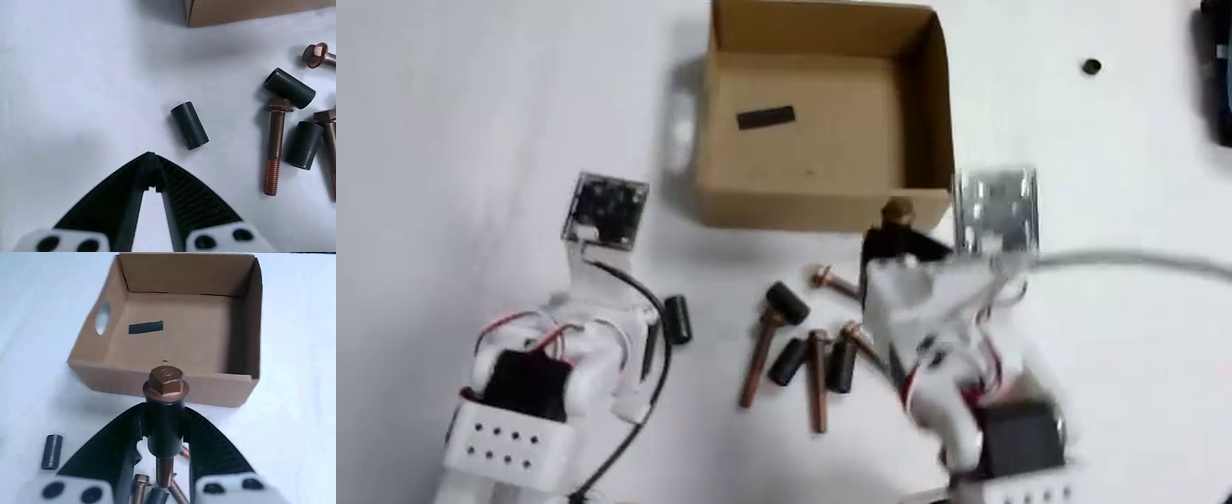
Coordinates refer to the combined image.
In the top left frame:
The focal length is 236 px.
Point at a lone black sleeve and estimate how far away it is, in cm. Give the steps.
Position in the image: (190, 126)
Edge pixels: (179, 104), (199, 146)
Apparent span = √((199 − 179)² + (146 − 104)²) = 47 px
Real span ≈ 3.5 cm
Distance from the camera = focal length × real span / apparent span = 236 × 3.5 / 47 = 17.6 cm
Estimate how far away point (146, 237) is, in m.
0.186
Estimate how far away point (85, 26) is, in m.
0.204
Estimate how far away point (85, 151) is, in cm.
19.2
